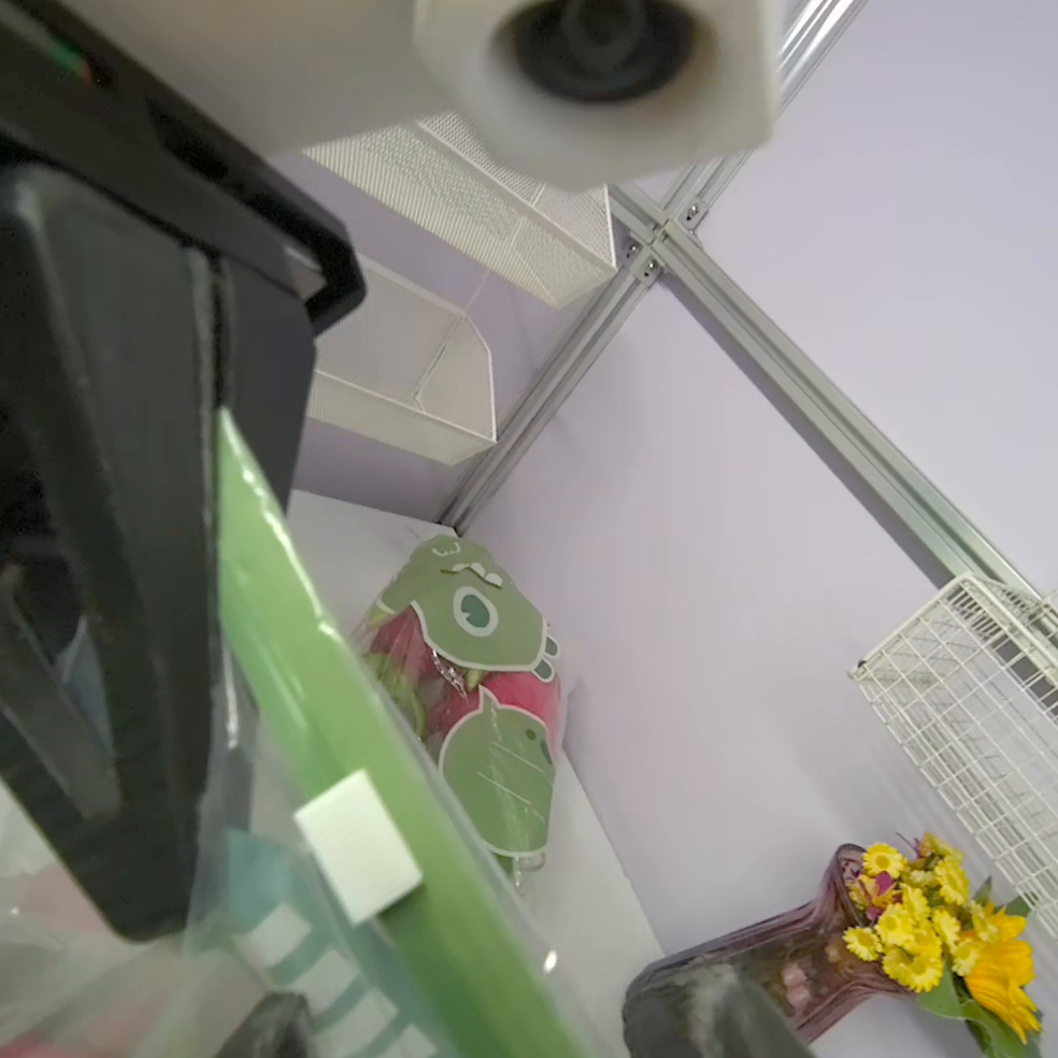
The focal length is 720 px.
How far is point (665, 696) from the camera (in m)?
0.703
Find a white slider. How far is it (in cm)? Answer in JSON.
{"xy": [359, 843], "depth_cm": 7.8}
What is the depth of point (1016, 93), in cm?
53.9
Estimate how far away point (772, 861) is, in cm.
60.6
